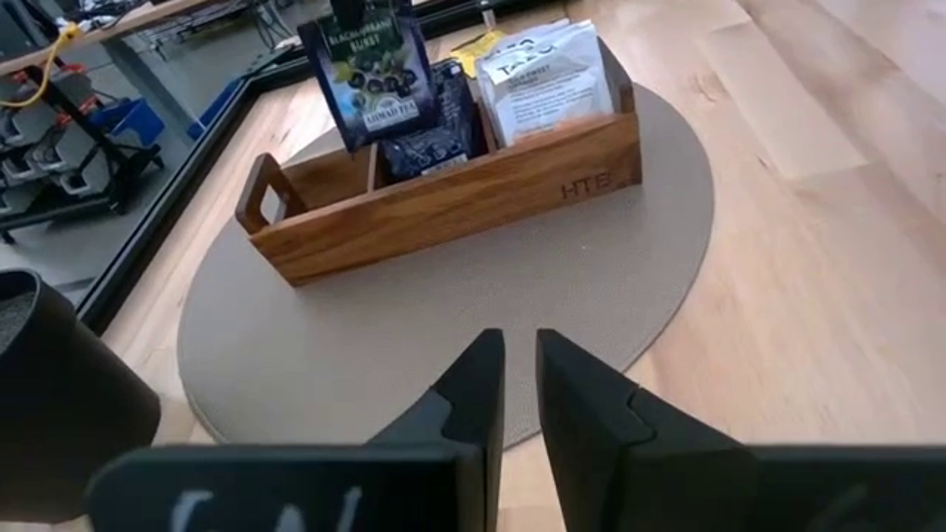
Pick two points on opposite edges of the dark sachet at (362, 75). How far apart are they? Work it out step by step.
Actual size ≈ 6.3 cm
Edges: (322, 91), (424, 51)
Apparent size = √((424 - 322)² + (91 - 51)²) = 110 px
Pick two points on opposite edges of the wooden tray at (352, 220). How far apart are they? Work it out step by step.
Actual size ≈ 23.7 cm
Edges: (249, 234), (633, 109)
Apparent size = √((633 - 249)² + (234 - 109)²) = 404 px
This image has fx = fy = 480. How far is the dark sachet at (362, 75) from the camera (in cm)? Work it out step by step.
Distance from the camera = focal length × actual size / apparent size = 480 × 6.3 / 110 = 27.5 cm
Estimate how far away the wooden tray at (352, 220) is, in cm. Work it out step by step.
Distance from the camera = focal length × actual size / apparent size = 480 × 23.7 / 404 = 28.2 cm
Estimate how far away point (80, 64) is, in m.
2.49
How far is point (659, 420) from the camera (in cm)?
6.4
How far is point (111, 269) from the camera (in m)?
0.39
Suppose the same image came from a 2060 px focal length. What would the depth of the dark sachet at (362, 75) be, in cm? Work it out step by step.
Distance from the camera = focal length × actual size / apparent size = 2060 × 6.3 / 110 = 118.0 cm
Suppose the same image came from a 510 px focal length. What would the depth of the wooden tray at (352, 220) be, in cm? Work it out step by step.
Distance from the camera = focal length × actual size / apparent size = 510 × 23.7 / 404 = 29.9 cm
